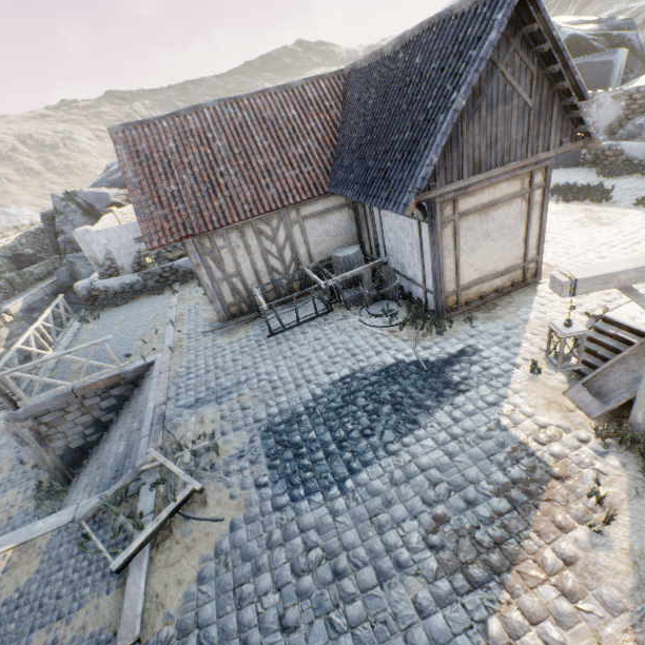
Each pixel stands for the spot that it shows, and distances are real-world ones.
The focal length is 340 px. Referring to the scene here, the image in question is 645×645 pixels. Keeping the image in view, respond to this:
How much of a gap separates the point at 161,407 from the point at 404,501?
5.89m

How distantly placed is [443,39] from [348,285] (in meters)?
6.19

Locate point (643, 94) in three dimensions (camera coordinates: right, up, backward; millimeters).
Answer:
(13114, 9329, -13625)

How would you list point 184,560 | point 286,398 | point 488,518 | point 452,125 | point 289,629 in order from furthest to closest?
point 286,398 → point 452,125 → point 184,560 → point 488,518 → point 289,629

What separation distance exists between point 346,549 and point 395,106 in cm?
873

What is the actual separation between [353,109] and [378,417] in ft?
29.4

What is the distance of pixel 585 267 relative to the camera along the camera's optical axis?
3.58m

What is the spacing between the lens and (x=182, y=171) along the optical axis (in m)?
9.94

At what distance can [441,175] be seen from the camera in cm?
670

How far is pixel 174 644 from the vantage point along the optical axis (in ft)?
13.5

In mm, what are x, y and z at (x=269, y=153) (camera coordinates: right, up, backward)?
(-1619, 5153, -10263)

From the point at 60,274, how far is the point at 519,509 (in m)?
25.9

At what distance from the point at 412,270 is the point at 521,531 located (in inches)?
241

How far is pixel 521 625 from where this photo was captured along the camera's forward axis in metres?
3.51

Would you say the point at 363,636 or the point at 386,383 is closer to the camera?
the point at 363,636

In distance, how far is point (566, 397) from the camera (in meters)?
5.65

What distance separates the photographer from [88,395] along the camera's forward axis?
1003cm

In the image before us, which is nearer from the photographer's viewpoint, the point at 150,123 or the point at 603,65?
the point at 150,123

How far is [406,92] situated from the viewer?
7.48 meters

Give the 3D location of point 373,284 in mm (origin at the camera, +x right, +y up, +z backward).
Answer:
(1611, 1216, -10606)

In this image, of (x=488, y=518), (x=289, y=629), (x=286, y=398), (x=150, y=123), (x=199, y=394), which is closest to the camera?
(x=289, y=629)

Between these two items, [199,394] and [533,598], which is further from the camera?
[199,394]

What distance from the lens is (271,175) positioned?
10.0m
